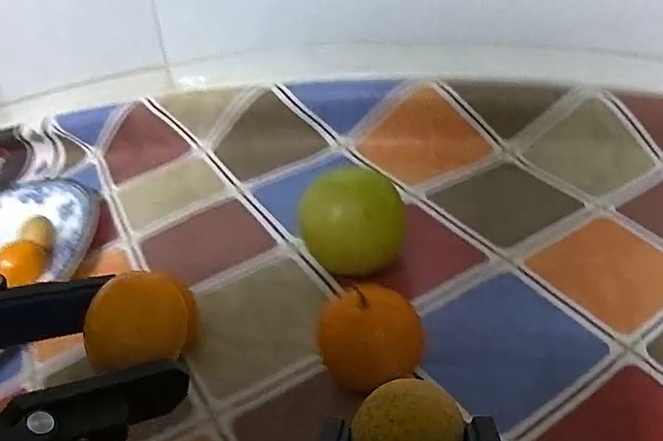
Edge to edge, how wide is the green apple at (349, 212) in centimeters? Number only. 4.9
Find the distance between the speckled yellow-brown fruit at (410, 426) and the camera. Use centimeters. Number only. 10.6
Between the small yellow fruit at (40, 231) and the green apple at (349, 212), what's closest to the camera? green apple
